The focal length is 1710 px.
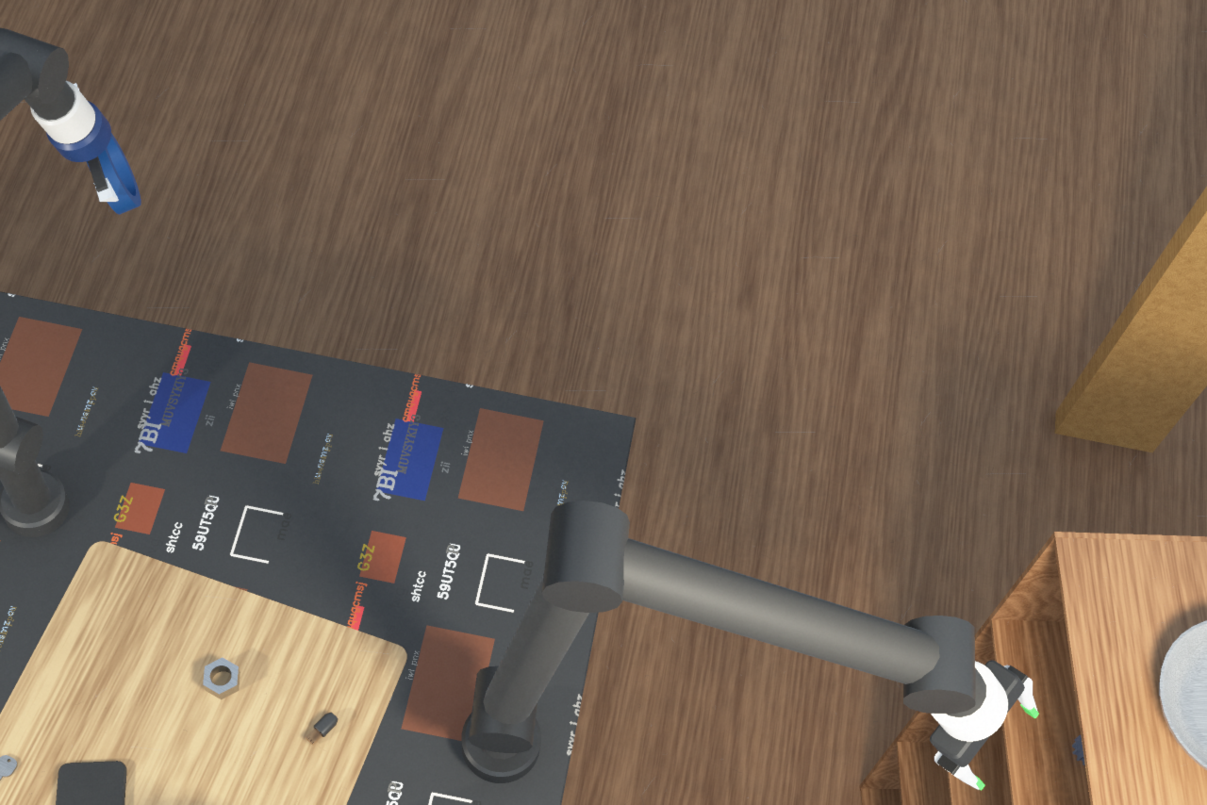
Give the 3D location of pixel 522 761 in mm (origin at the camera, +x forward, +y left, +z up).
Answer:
(1935, 91, -406)

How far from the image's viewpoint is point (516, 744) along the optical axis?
1.844 metres

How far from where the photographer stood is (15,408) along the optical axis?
2.131 m

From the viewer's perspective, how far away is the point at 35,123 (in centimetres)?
332.2

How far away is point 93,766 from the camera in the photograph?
191.8 cm

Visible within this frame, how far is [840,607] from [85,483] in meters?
0.994

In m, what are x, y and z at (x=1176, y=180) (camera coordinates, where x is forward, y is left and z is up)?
(3.492, -1.170, 0.454)

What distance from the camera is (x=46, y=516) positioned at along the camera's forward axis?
6.655 ft

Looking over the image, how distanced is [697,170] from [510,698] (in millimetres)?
1841

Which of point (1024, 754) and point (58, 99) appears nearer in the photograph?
point (58, 99)

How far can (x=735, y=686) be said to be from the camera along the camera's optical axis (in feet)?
9.490

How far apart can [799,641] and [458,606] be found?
0.607 m

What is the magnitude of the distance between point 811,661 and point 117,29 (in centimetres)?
186.7

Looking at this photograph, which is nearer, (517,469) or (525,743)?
(525,743)

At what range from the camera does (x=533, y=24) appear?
354.6 centimetres

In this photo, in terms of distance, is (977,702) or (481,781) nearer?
(977,702)

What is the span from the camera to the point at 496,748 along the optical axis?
1865 mm
